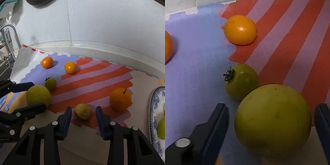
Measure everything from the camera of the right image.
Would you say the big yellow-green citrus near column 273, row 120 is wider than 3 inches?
No.
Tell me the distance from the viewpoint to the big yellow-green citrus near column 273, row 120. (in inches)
About 4 inches.
